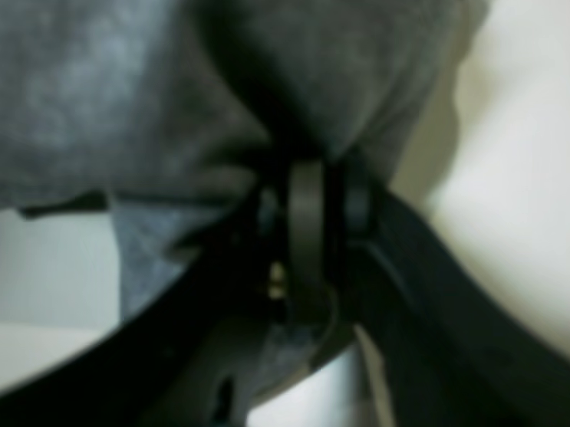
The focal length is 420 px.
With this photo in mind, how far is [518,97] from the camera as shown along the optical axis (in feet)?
0.376

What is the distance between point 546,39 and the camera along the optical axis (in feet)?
0.375

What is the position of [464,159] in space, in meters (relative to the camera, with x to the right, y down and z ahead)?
(0.052, -0.016, 0.117)

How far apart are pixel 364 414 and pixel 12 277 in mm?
153

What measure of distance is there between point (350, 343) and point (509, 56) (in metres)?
0.096

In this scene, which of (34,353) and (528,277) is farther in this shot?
(34,353)

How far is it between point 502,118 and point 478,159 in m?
0.014

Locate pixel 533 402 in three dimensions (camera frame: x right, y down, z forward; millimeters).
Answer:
(28, 22, 46)

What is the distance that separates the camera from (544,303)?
0.102m

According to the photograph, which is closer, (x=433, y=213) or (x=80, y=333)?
(x=433, y=213)

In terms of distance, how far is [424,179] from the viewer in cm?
12.1

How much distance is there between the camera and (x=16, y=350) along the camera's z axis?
0.566ft

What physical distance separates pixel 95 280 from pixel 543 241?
0.152m

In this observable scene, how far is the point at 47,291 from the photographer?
17.3 centimetres

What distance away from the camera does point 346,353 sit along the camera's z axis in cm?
11.7

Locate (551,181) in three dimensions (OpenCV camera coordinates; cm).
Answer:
(7.2, -0.9, 10.7)

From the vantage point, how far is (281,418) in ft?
0.398

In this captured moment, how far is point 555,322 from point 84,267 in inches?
6.29

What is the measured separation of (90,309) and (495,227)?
0.142 m

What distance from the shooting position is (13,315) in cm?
17.8

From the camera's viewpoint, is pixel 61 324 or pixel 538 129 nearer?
pixel 538 129
